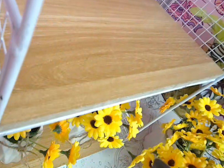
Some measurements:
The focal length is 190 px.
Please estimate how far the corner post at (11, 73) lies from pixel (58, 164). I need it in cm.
Around 32.7 cm, point to point.
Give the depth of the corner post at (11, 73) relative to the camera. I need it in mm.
I'd say 57 mm.
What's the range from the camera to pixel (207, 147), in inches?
About 17.0 in.
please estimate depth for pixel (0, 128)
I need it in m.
Around 0.096 m.
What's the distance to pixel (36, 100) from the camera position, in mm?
117 mm, roughly.
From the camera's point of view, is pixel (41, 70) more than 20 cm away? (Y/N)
N
